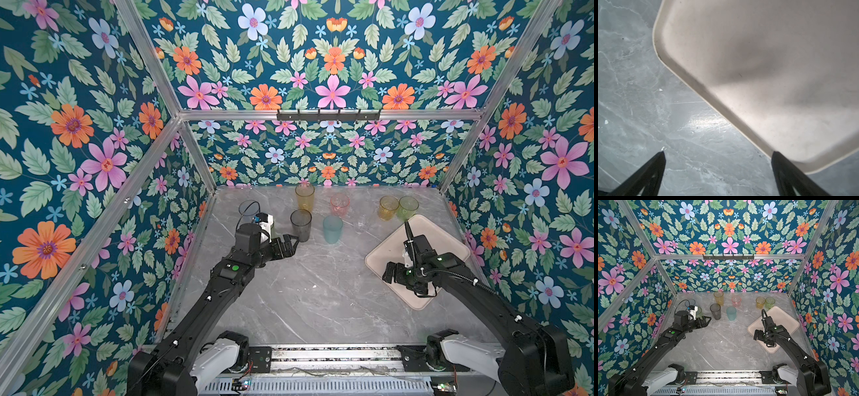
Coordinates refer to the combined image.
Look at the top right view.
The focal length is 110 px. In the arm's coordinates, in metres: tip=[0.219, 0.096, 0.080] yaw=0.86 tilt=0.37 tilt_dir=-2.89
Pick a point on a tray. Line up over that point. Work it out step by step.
Tray: pixel (774, 51)
Where the gripper would land: (730, 120)
Gap right in the image ≈ 0.048 m
Gap up in the image ≈ 0.086 m
Image right, in the arm's axes = (cos(yaw), sin(yaw)) = (cos(0.86), sin(0.86)) = (0.652, 0.758)
Image up, in the arm's axes = (-sin(yaw), cos(yaw)) = (-0.758, 0.652)
Move = gap right · image right + gap up · image up = 0.048 · (0.652, 0.758) + 0.086 · (-0.758, 0.652) = (-0.034, 0.092) m
Target = tip + move = (0.219, 0.096) + (-0.034, 0.092) = (0.185, 0.188) m
Length of the move = √((-0.034)² + 0.092²) = 0.098 m
Lined up to begin with (within 0.02 m)? 0.098 ≥ 0.02, so no
